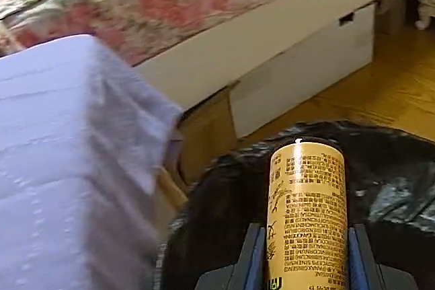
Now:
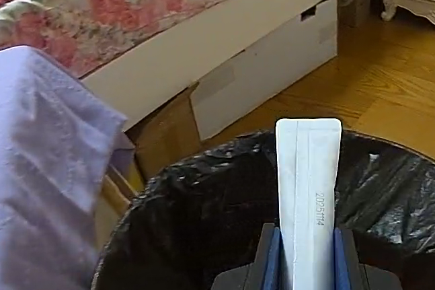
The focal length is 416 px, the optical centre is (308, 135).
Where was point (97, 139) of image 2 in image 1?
[156, 128]
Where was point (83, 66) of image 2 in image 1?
[129, 59]
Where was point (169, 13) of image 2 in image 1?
[214, 12]
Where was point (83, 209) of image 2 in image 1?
[145, 191]
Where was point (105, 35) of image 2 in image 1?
[152, 30]
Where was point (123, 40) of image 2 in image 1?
[169, 36]
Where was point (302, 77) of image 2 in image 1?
[337, 81]
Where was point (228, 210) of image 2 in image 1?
hidden
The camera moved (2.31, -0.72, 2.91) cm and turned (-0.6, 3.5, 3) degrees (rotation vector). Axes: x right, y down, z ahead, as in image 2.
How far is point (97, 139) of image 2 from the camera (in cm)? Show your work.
Match in image 1: (156, 128)
Lens distortion: too large to triangulate
Depth: about 36.6 cm
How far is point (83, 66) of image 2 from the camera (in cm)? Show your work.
Match in image 1: (129, 59)
Lens distortion: too large to triangulate
Depth: about 69.3 cm
